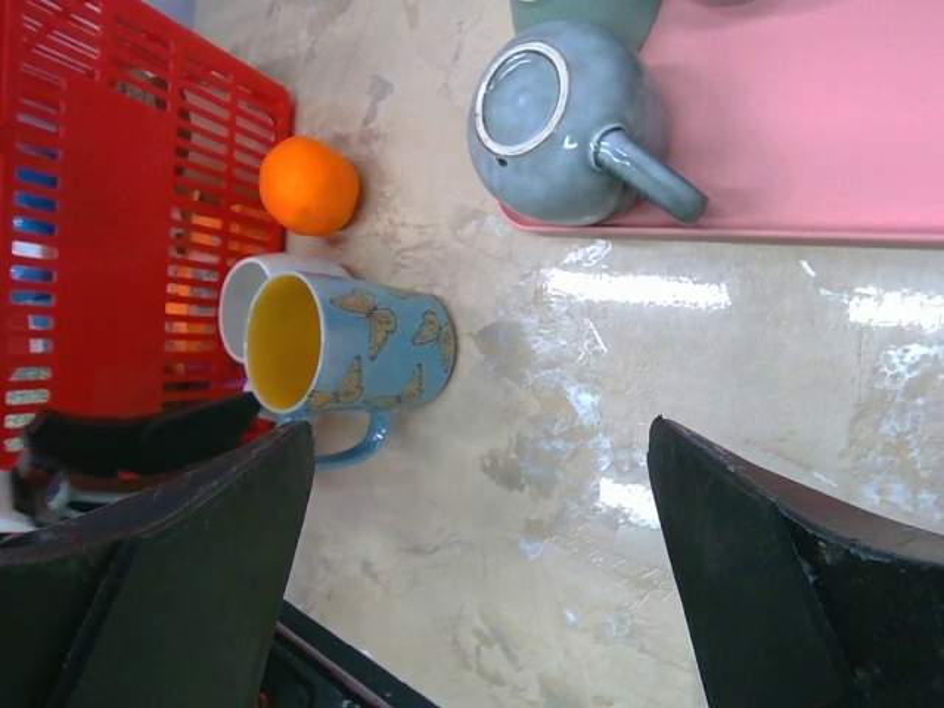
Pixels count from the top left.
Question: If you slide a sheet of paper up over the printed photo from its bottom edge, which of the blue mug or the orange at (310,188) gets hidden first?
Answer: the blue mug

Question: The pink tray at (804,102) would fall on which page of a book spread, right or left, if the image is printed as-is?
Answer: right

